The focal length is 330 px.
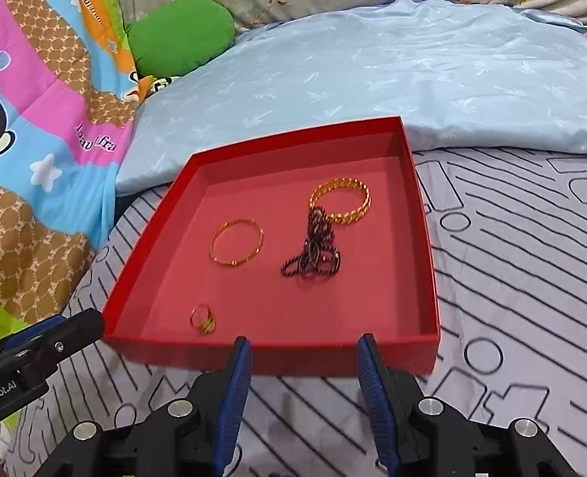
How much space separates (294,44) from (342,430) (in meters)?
0.791

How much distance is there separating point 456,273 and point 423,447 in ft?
0.576

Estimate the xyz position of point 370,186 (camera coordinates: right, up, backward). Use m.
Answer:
(0.074, 0.051, -0.305)

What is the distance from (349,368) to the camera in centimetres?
17.4

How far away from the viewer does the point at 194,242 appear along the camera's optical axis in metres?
0.326

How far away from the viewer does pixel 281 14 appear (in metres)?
0.881

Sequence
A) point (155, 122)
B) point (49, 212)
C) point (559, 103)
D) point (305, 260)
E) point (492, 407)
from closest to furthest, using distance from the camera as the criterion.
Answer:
point (492, 407)
point (305, 260)
point (559, 103)
point (49, 212)
point (155, 122)

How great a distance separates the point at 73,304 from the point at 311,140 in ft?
1.096

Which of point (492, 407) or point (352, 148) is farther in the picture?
point (352, 148)

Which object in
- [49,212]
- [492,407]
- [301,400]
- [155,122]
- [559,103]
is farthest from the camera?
[155,122]

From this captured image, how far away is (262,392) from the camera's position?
0.195 metres

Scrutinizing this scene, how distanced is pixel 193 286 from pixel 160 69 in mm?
789

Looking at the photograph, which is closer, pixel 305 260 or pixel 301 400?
pixel 301 400

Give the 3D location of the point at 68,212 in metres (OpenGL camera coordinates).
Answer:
(-0.338, 0.046, -0.408)

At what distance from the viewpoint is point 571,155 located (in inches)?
10.24

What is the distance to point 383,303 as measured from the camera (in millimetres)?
214

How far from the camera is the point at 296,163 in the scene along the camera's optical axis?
1.166 feet

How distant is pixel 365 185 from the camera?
0.307 m

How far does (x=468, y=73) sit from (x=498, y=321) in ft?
1.224

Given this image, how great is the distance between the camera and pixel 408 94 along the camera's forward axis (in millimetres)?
359

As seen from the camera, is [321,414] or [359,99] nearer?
[321,414]

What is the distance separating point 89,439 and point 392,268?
21.6 cm

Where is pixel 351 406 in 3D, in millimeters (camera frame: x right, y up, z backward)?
(34, -99, -173)
